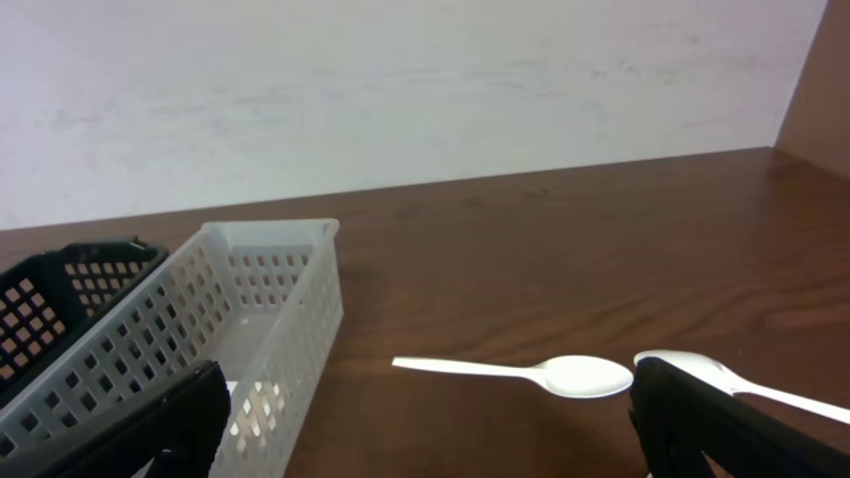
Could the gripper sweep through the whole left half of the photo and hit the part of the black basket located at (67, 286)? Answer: yes
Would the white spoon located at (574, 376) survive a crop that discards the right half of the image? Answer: no
